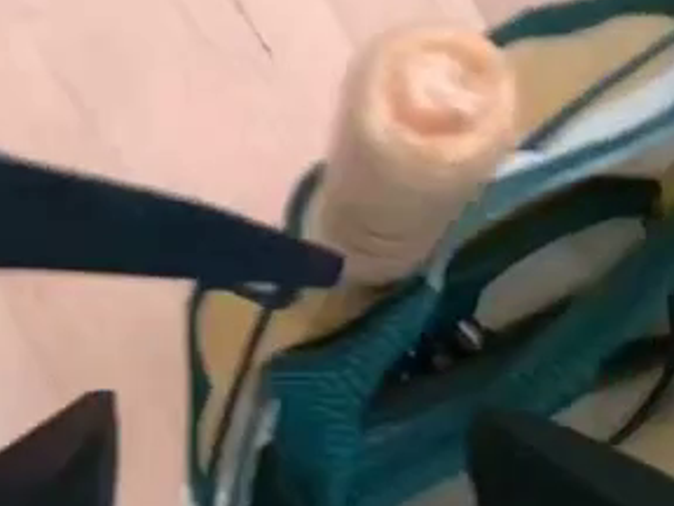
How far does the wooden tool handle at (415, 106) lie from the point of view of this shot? 0.085 m.
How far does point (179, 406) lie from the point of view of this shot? 0.235 m.
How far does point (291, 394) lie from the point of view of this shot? 0.112 m.
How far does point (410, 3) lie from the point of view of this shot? 0.272 m.
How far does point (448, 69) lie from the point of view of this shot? 0.086 m.
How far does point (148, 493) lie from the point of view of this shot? 0.229 m.
